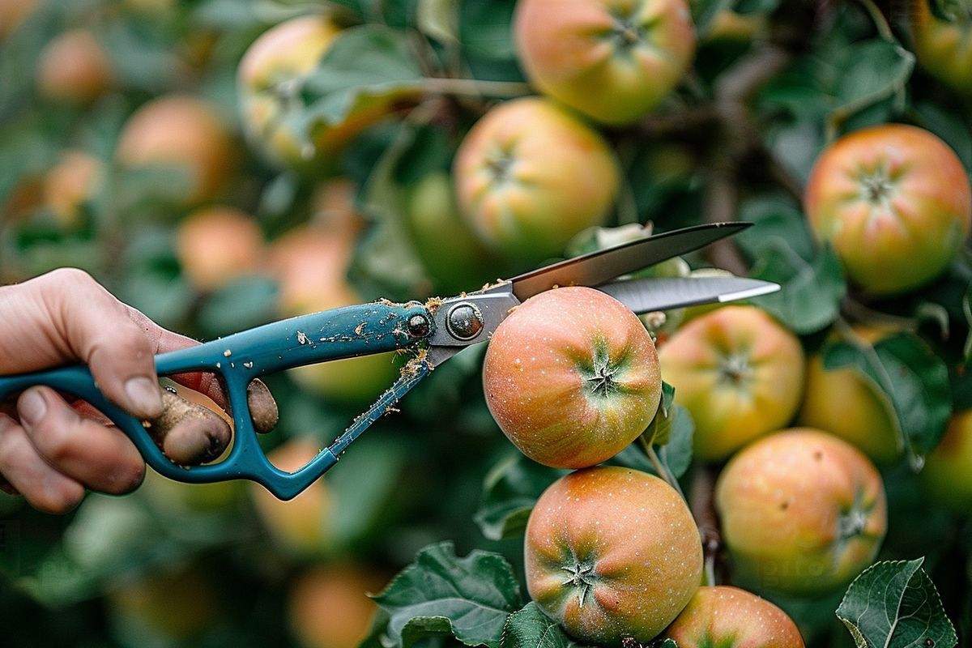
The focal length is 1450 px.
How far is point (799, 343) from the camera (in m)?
0.64
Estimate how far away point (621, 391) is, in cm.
52.9
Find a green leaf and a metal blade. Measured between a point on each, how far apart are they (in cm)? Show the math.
Green leaf: at (903, 384), depth: about 62.6 cm
Metal blade: at (621, 259), depth: about 57.8 cm
Difference in the image plane: about 13.6 cm
Depth difference = 62.6 - 57.8 = 4.8 cm
Distance = sqrt(difference in the image plane^2 + depth difference^2) = sqrt(13.6^2 + 4.8^2) = 14.4 cm
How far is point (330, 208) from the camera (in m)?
0.84
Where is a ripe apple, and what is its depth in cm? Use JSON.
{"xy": [570, 378], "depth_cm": 52.1}
